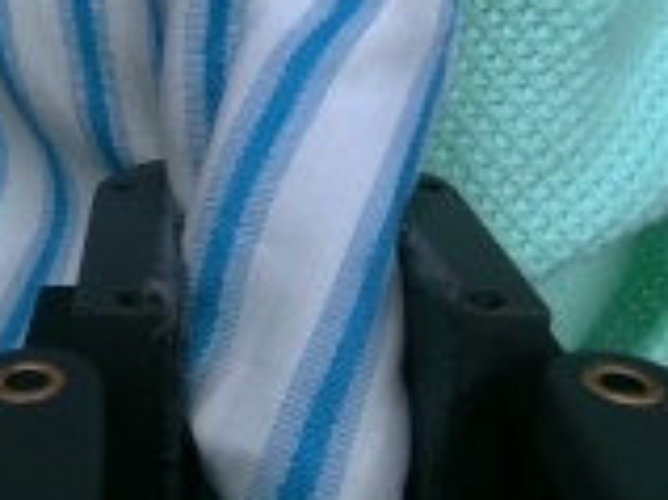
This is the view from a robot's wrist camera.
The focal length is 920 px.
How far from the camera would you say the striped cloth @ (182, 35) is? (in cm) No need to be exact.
It's roughly 9cm from the lens.
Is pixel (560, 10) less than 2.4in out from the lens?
no
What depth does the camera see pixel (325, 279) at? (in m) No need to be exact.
That's 0.08m.
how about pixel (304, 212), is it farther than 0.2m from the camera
no
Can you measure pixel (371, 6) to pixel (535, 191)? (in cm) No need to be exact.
Looks like 3cm.
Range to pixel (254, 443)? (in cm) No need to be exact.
It's roughly 8cm from the lens.
